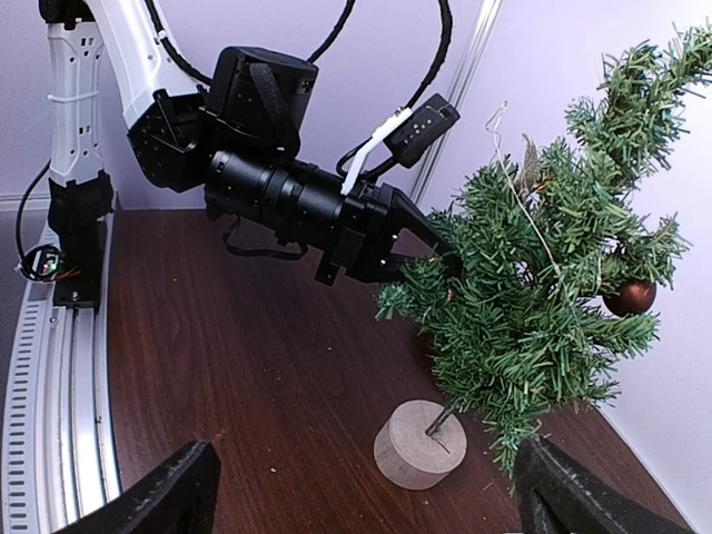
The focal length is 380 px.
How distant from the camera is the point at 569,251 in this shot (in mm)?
188

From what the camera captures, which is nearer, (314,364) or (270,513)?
(270,513)

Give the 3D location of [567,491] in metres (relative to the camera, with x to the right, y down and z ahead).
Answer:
(0.047, 0.052, 0.067)

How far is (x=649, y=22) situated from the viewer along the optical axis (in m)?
0.44

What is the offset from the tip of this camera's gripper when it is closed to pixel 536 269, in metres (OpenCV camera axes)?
(0.107, -0.051, 0.125)

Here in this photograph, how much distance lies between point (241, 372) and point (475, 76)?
0.81m

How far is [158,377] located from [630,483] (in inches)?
27.47

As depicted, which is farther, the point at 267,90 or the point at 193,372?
the point at 193,372

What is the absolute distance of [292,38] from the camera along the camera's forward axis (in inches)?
23.56

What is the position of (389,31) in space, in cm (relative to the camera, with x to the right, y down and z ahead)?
(5.8, -47.8, 67.4)

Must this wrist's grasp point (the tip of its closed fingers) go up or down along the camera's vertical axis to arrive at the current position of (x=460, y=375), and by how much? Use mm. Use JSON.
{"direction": "down", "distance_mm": 37}

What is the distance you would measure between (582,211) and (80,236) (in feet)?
1.80

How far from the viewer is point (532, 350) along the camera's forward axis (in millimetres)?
199

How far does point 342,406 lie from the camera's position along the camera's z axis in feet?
1.42

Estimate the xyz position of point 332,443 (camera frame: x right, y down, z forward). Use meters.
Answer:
(-0.033, 0.198, 0.386)

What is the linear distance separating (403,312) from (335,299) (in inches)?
12.48

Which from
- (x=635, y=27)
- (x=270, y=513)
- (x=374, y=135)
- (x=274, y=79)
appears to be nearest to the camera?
(x=274, y=79)

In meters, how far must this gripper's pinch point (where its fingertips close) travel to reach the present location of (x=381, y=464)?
0.32

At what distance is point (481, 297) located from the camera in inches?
10.40

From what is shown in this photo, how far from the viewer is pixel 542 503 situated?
7.8cm

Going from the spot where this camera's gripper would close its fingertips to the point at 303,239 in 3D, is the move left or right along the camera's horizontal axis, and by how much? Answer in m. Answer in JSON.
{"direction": "left", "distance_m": 0.043}

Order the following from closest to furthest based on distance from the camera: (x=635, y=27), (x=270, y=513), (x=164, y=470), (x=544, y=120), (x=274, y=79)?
1. (x=164, y=470)
2. (x=274, y=79)
3. (x=270, y=513)
4. (x=635, y=27)
5. (x=544, y=120)

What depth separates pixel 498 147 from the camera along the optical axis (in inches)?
28.55

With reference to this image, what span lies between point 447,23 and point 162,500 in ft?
0.92

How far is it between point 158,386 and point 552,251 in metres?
0.40

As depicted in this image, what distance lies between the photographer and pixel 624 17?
1.571ft

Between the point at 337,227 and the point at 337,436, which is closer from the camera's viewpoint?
the point at 337,227
